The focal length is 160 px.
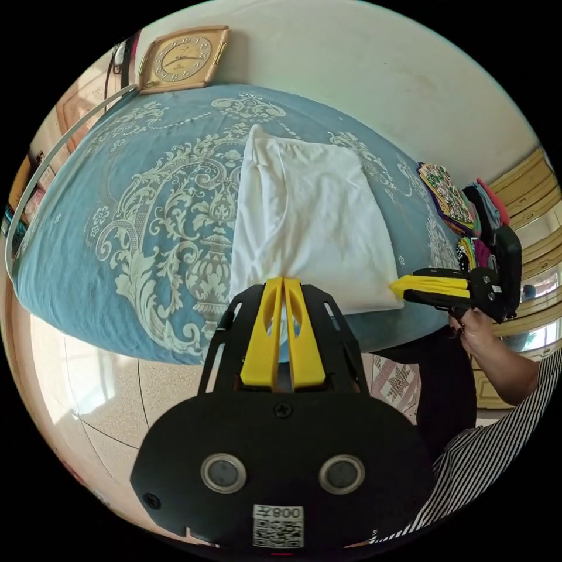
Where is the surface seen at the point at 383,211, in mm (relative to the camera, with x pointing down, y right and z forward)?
(-221, 300, 407)

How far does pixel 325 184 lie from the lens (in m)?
0.348

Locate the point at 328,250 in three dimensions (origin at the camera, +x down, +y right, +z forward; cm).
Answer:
(-6.6, 8.5, 29.0)

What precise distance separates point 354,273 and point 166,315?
326mm

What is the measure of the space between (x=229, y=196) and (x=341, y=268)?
0.251m

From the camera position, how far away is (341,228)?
1.048ft

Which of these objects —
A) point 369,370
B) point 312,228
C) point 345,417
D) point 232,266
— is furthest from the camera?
point 369,370

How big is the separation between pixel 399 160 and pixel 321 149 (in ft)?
2.389

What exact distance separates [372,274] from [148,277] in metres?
0.407

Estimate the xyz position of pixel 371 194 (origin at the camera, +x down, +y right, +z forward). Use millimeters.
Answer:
(-269, 261, 397)

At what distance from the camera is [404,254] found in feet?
1.280

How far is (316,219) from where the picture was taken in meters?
0.301

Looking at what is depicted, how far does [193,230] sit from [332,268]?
0.248 metres

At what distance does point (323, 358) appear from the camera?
0.069m

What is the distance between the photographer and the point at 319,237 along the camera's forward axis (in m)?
0.288

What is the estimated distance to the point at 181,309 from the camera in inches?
8.11

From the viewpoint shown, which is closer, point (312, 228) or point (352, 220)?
point (312, 228)

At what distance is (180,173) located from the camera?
255 millimetres

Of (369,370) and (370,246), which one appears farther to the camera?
(369,370)

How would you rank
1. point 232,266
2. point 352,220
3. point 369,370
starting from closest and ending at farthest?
point 232,266 < point 352,220 < point 369,370

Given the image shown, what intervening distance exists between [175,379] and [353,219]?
1058 mm

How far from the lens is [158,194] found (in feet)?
0.764

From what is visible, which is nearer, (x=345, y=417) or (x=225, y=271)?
(x=345, y=417)
